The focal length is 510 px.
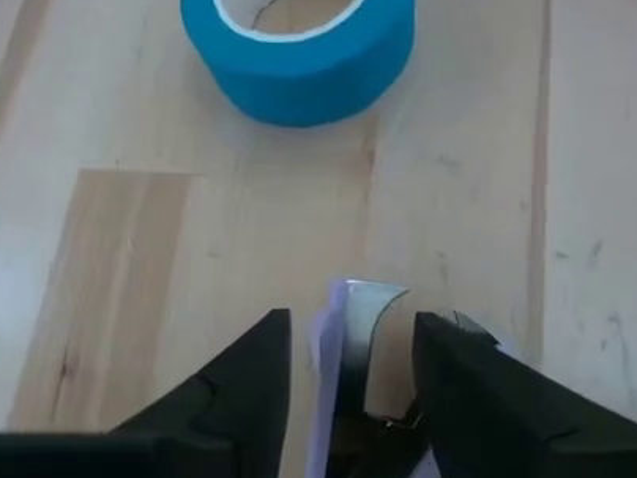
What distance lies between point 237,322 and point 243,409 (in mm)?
70

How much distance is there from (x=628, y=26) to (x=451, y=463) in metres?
0.124

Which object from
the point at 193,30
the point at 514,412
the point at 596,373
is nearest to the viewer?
the point at 514,412

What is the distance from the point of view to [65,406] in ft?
0.440

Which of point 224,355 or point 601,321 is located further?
point 601,321

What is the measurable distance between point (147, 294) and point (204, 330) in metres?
0.020

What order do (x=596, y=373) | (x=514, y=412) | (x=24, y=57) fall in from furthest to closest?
(x=24, y=57) > (x=596, y=373) > (x=514, y=412)

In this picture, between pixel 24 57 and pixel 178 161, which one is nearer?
pixel 178 161

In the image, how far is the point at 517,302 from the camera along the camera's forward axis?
122 millimetres

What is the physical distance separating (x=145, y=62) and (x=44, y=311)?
0.274 feet

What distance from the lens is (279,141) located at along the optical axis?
14.6 centimetres

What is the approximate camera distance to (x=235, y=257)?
0.138 metres

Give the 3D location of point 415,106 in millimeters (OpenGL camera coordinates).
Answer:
(27, 36, -142)

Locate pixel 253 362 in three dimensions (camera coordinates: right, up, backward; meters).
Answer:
(-0.010, -0.019, -0.077)

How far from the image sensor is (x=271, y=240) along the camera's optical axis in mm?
138

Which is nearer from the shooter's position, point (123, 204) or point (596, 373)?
point (596, 373)

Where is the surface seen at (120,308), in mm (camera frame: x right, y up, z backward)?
(-55, -19, -140)

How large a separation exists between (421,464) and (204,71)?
0.413 feet

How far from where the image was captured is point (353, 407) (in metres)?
0.120

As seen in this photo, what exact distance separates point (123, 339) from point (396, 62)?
10.5cm

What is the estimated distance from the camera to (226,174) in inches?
5.77

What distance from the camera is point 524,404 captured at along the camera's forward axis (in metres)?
0.065

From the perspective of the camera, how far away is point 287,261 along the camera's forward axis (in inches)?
5.32
